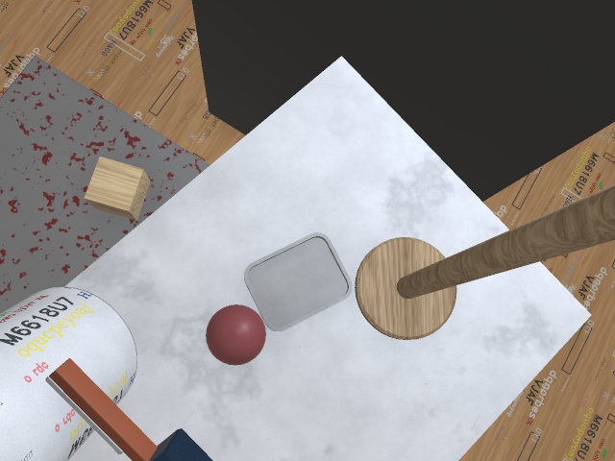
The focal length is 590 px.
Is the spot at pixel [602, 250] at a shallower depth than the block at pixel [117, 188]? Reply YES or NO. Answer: NO
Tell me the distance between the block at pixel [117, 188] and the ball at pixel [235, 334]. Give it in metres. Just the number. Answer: 0.179
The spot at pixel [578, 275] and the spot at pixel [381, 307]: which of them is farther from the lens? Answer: spot at pixel [578, 275]
